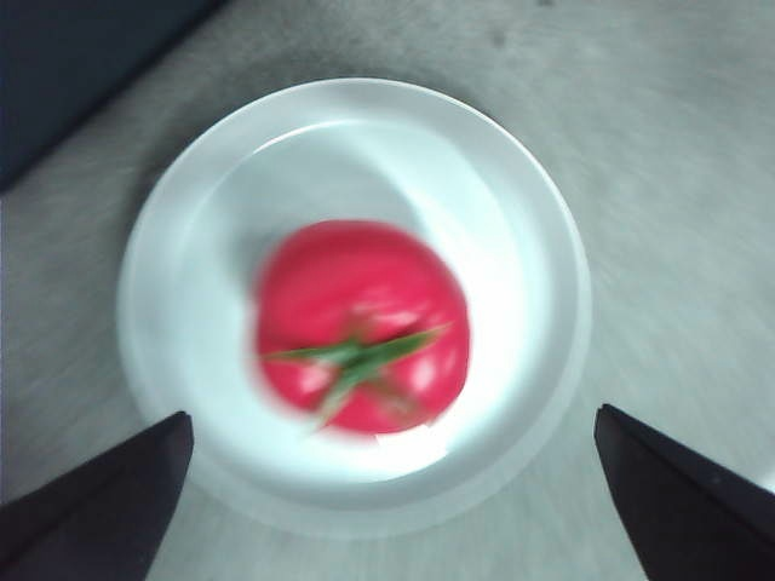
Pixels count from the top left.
(1) move needed by the fingertips to reach the plate seen at [533, 218], gripper frame
I need it in mm.
Solution: 58 millimeters to the right, 17 millimeters up, 128 millimeters forward
